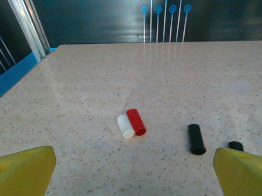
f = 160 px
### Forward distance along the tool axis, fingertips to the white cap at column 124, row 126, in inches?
3.9 in

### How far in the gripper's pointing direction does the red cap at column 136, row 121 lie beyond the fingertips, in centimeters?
10.6 cm

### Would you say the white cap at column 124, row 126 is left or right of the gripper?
left

